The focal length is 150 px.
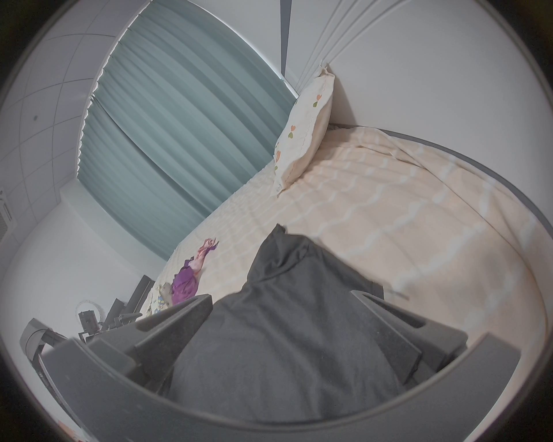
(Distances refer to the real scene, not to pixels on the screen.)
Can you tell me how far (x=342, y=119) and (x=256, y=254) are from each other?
1.893 feet

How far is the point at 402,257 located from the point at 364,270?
0.050 metres

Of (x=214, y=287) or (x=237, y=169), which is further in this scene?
(x=237, y=169)

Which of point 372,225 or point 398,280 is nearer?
point 398,280

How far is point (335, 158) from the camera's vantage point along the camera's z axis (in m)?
0.420

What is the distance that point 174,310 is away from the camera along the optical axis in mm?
60

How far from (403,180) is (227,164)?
150.9 centimetres

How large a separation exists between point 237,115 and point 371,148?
1298mm

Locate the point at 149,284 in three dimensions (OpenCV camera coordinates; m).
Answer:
(-2.210, 1.113, 2.005)

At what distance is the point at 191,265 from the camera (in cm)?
57.8

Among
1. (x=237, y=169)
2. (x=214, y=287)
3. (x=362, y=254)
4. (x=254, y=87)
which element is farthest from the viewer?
(x=237, y=169)

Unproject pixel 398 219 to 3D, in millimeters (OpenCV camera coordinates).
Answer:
(173, -3, 175)

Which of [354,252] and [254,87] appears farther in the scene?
[254,87]

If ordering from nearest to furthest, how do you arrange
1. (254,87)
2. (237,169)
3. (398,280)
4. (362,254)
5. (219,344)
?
(398,280) < (362,254) < (219,344) < (254,87) < (237,169)

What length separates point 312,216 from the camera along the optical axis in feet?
1.029

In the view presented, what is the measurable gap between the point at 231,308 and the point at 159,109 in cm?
184.9

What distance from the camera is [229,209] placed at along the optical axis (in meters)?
0.938

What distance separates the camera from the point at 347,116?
41.9 cm

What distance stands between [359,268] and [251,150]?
1.445 metres

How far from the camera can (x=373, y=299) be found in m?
0.070

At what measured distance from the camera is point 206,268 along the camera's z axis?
1.751 feet

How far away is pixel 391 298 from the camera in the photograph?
12.3cm

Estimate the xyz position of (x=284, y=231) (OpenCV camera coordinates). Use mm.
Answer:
(19, 24, 336)
